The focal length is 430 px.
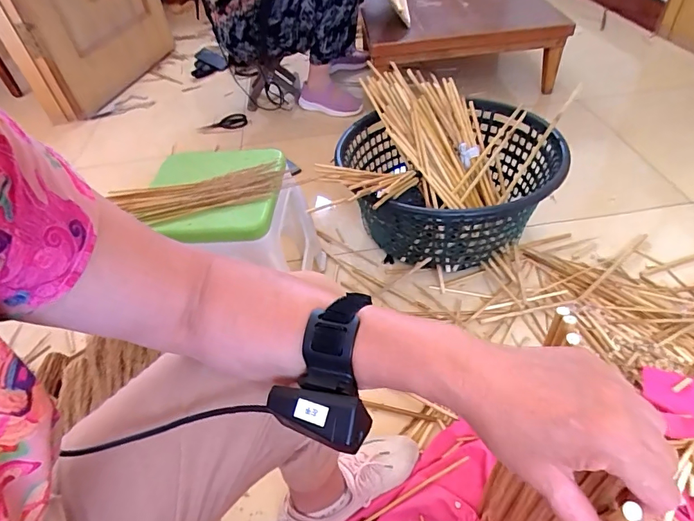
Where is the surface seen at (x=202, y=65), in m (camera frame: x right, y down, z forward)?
(-0.671, -0.903, 1.997)

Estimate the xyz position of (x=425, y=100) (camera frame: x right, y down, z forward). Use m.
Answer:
(0.206, -0.420, 1.131)

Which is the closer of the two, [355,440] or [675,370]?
[355,440]

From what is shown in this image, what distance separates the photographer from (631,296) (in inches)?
35.43

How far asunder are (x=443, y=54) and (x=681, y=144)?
807 mm

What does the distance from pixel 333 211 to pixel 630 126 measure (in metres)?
1.088

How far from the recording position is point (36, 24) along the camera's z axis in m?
1.481

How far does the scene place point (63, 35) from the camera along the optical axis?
1513 millimetres

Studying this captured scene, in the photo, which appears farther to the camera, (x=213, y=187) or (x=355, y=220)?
(x=355, y=220)

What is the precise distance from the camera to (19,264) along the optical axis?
0.707 feet

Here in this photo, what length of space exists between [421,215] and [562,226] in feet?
1.548

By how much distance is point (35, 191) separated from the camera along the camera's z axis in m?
0.217

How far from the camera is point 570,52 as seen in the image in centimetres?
181.3

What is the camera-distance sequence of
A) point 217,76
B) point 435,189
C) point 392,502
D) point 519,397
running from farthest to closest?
point 217,76
point 435,189
point 392,502
point 519,397

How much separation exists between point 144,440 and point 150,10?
2.286 meters

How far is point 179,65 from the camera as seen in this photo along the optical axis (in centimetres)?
206.3

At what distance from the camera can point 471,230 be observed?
2.902 ft

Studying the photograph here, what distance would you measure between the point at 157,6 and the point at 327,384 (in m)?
2.339

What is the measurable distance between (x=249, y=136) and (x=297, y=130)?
0.225 meters

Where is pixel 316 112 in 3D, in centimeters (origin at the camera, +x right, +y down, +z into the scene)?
(-11.7, -56.7, 165.8)

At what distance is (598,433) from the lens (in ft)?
0.727

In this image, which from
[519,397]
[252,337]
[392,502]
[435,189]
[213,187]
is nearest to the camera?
[519,397]
